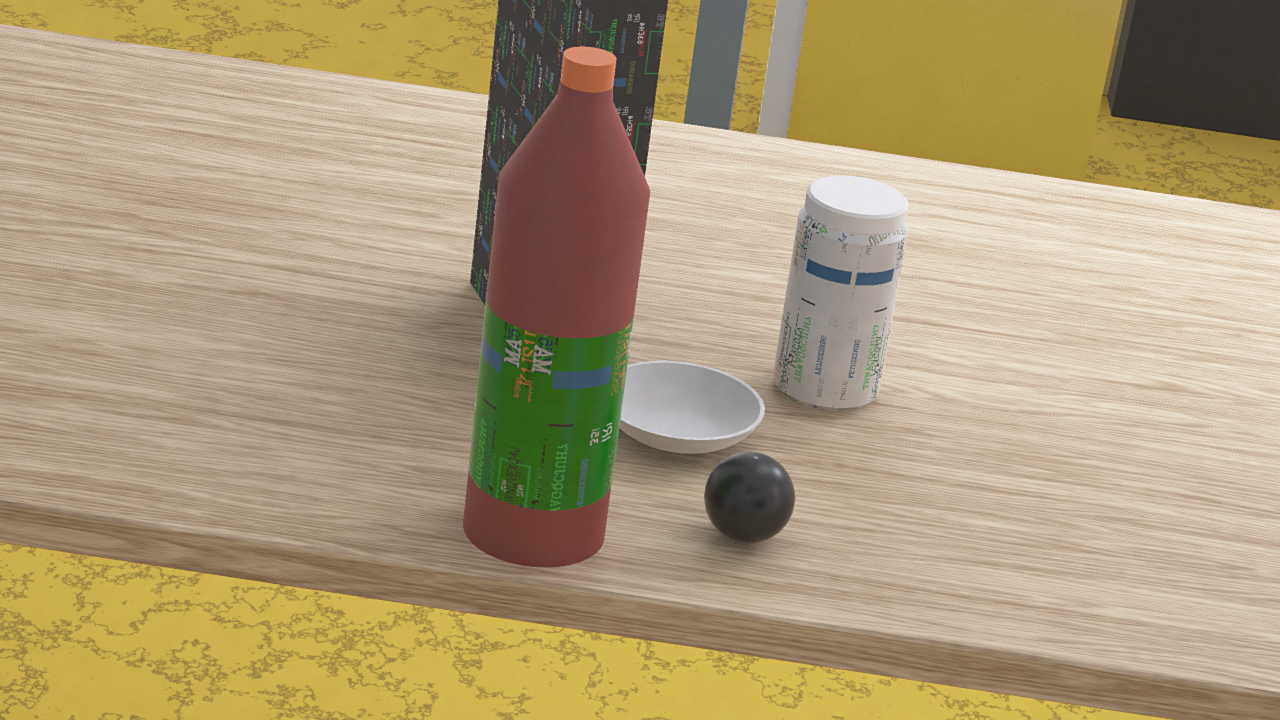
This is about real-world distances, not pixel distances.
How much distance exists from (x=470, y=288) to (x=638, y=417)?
0.721 feet

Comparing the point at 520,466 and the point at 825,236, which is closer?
the point at 520,466

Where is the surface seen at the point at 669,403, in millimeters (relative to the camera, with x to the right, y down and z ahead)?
(20, 30, 1758)

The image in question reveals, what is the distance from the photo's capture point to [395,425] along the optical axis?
5.559 ft

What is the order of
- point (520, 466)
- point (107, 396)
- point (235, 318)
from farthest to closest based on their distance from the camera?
point (235, 318)
point (107, 396)
point (520, 466)

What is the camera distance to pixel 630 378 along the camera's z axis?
175.3cm

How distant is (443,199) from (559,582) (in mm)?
563

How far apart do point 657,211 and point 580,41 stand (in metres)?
0.429

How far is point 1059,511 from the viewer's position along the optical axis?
1699 mm

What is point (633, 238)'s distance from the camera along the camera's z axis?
148.2 cm

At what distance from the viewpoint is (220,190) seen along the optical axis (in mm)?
1997

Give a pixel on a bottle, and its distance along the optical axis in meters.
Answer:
(557,327), 1.485 meters

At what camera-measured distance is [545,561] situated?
5.106 feet

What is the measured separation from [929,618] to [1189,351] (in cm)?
48.4

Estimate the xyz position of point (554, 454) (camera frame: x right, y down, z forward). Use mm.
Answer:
(-50, 56, 1523)

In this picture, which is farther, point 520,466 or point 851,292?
point 851,292

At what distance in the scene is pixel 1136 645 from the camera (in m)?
1.560

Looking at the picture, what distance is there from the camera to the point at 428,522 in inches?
62.56

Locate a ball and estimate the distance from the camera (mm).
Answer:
[749, 497], 1579 mm
